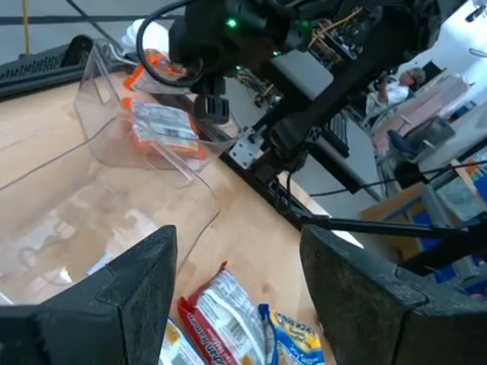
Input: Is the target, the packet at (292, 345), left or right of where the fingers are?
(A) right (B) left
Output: (A)
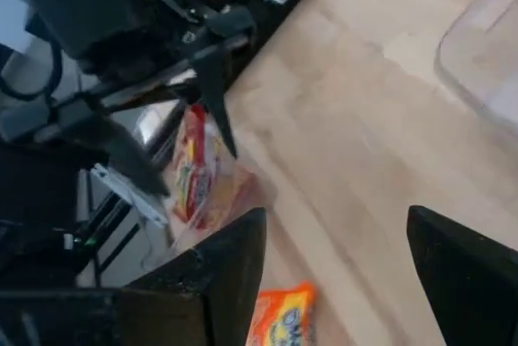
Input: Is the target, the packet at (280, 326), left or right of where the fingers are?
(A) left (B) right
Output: (A)
